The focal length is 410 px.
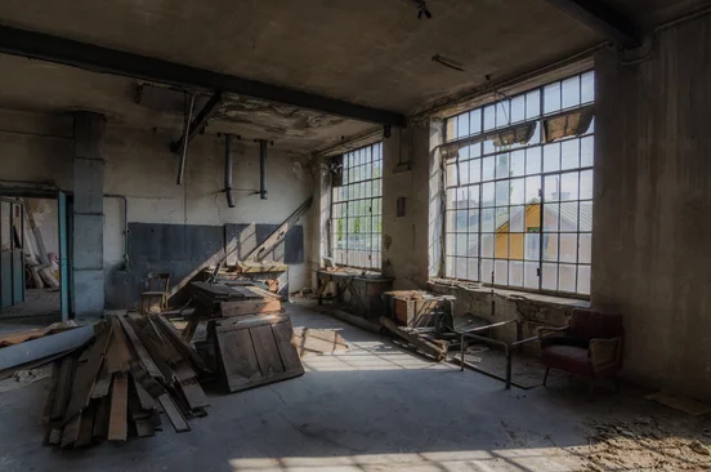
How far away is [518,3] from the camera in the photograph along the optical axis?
155 inches

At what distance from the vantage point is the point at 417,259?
7.23m

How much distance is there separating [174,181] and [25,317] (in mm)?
3665

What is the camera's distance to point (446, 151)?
7006mm

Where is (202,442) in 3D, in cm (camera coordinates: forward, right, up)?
(318, -118, -160)

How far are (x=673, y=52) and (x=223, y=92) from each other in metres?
5.22

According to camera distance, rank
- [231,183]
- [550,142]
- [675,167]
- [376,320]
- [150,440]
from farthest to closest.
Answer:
1. [231,183]
2. [376,320]
3. [550,142]
4. [675,167]
5. [150,440]

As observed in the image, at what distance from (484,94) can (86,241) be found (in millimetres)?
7222

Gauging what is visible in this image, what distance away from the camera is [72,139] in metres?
7.72

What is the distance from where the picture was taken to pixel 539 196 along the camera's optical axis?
5.57 m

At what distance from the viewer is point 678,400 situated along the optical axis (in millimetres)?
3888

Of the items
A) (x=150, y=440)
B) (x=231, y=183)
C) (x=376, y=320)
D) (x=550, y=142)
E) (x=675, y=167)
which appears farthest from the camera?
(x=231, y=183)

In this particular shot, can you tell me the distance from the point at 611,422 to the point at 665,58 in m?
3.54

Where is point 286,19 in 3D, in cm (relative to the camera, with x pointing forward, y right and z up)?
(423, -71, 222)

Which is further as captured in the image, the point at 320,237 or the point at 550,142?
the point at 320,237

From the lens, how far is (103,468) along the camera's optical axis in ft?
9.23

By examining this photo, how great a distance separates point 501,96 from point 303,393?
16.0 feet

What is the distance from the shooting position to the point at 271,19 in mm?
4230

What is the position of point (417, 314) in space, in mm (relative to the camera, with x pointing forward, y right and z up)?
(6037, 919, -1146)

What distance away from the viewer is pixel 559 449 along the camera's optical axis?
3087mm

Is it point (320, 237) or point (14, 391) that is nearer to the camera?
point (14, 391)

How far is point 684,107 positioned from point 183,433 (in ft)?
17.8
